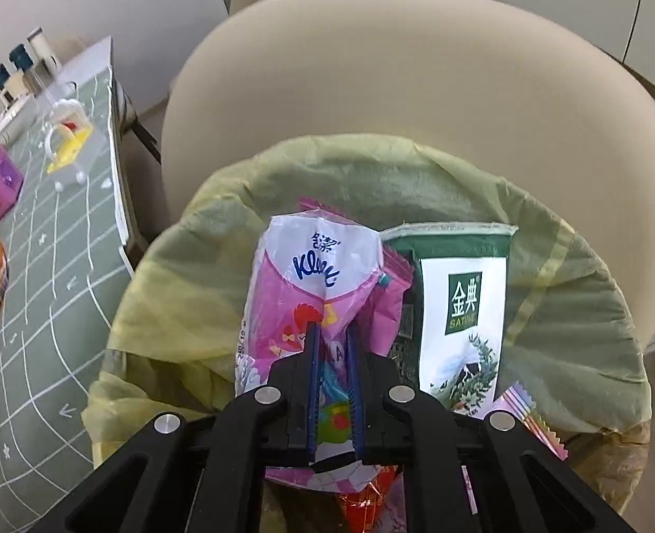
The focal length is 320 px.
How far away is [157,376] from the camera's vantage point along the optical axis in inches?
4.40

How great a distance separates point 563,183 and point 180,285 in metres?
0.180

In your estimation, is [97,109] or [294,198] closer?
[294,198]

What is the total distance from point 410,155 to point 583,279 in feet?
0.347

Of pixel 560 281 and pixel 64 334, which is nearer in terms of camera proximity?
pixel 560 281

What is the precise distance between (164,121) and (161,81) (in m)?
2.116

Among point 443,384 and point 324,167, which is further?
point 324,167

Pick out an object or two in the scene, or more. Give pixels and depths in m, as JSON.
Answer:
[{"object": "yellow-green lined trash bin", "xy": [588, 318], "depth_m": 0.112}, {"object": "crumpled pink-and-white plastic tissue wrapper", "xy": [309, 287], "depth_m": 0.125}]

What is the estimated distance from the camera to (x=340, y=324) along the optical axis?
0.379 ft

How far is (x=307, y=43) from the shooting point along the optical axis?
0.145 m

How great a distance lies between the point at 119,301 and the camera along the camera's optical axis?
0.660ft

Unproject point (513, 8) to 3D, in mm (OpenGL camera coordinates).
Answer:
(93, 127, -103)

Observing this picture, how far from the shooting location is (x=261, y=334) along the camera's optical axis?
0.435ft

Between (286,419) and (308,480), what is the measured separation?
4.2 centimetres

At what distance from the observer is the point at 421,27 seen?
0.398ft

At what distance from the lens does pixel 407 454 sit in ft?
0.224

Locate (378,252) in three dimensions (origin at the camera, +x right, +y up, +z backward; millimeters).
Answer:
(18, 5, -117)

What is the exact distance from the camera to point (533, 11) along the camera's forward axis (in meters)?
0.337
